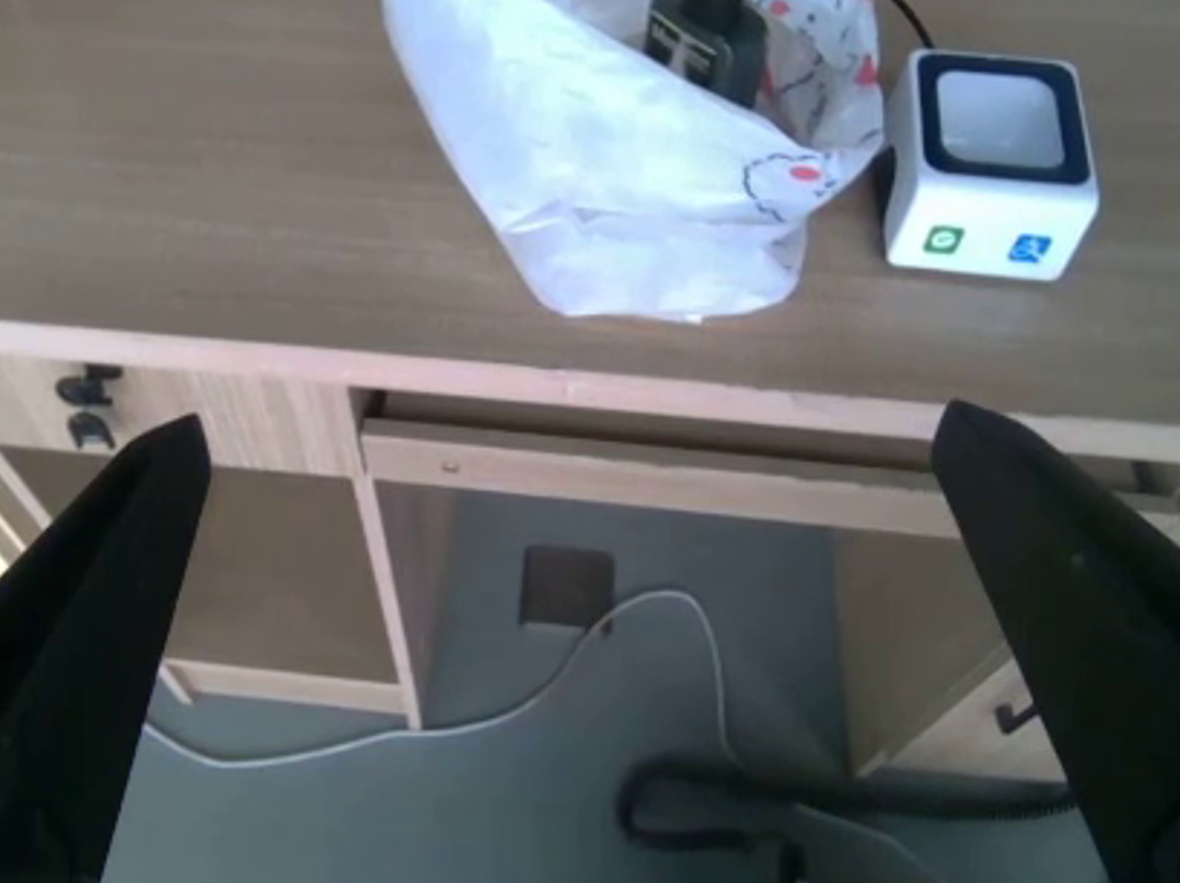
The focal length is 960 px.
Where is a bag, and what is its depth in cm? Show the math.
Position in the image: (647, 189)
Edges: (434, 132), (881, 132)
Span in the image = 881 − 434 = 447 px
True span ≈ 22.8 cm
Distance = focal length × true span ÷ span in the image = 960 × 22.8 ÷ 447 = 49.0 cm
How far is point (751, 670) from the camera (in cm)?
114.9
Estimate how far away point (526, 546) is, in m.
1.24
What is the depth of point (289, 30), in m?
0.66
